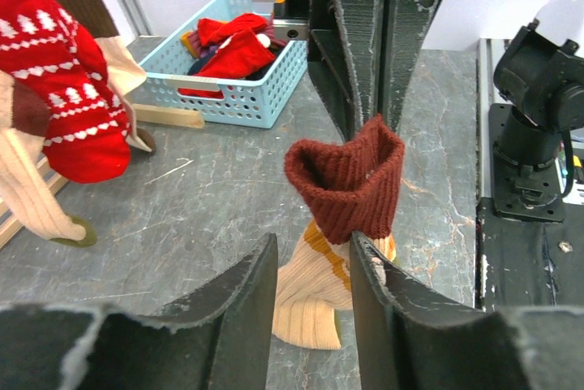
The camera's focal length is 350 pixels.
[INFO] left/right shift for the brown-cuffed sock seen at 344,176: Right by 11 mm.
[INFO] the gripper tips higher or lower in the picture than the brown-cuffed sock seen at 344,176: Lower.
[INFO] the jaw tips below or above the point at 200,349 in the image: Above.
